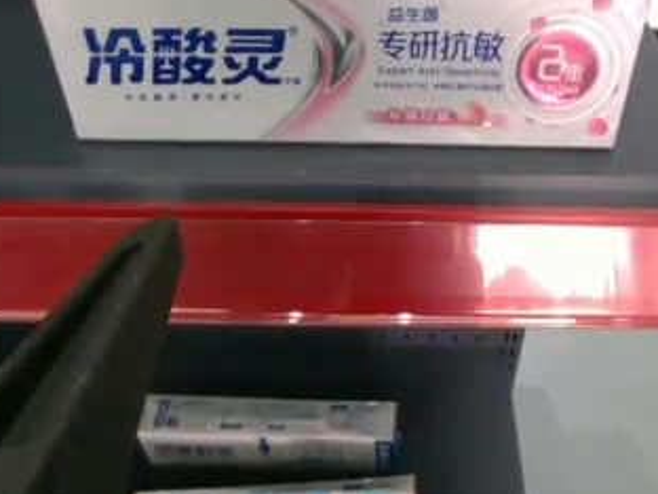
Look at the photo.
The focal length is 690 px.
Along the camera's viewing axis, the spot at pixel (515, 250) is 230 mm out.
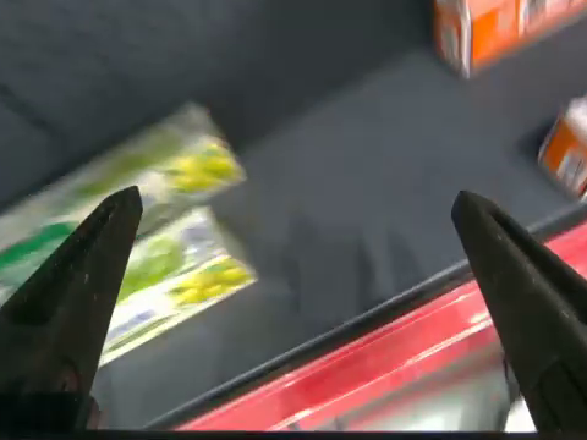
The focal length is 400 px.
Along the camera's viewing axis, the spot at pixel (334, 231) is 261 mm out.
